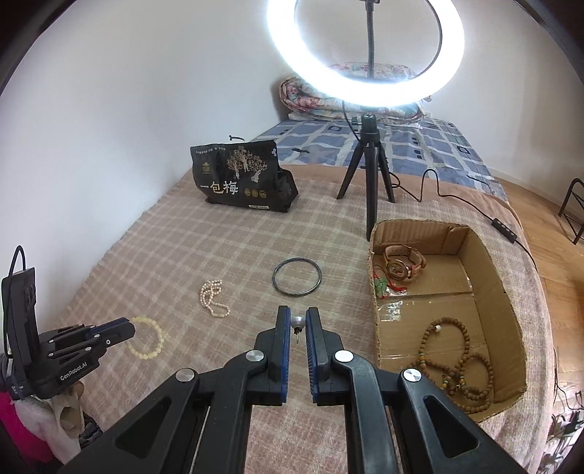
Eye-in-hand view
Q: is the camera less than 40 cm away from the spot at (398, 365)
Return JSON.
A: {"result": true}
Q: Is the spot at (157, 166) out past 100 cm from the camera? Return JSON.
A: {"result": false}
Q: Distance of the spot at (416, 281) from the lens, in cm? Return JSON.
A: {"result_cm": 27.9}
Q: Compared with the spot at (181, 273), is the spot at (243, 191) farther from the camera? Return JSON.
A: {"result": true}
Q: From where this photo was taken, how far away is the spot at (284, 83), in cm? Return JSON.
A: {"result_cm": 88.5}
Q: Say the depth of the spot at (407, 102). Measure in cm. Return JSON.
A: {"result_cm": 22.9}
Q: Between the spot at (181, 273) and the spot at (407, 102), what's the distance, in cm? Return JSON.
A: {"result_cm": 45.2}
Q: How far is the spot at (243, 191) to the spot at (398, 365), in cm? Return JSON.
A: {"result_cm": 41.0}
